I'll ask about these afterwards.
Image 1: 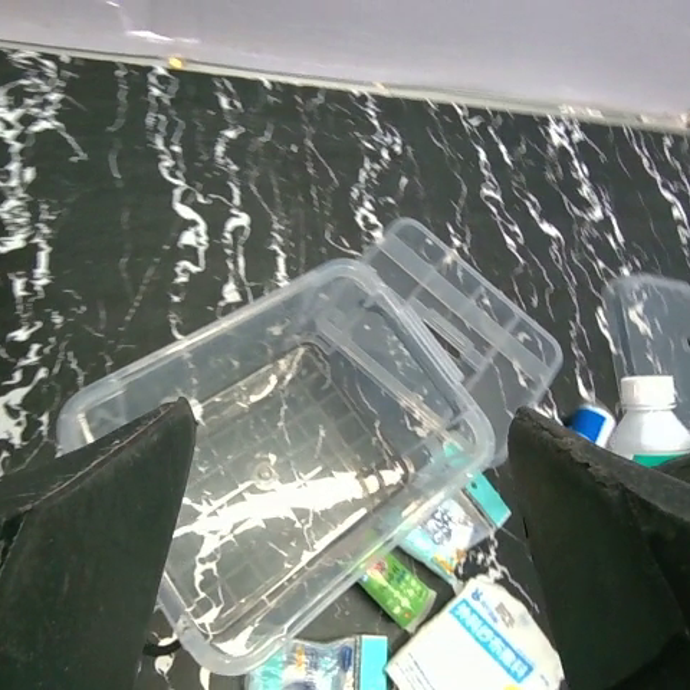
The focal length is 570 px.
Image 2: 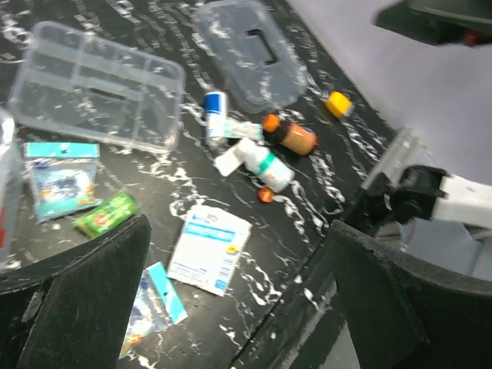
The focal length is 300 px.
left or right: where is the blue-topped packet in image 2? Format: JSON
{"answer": "left"}

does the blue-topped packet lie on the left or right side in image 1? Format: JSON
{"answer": "right"}

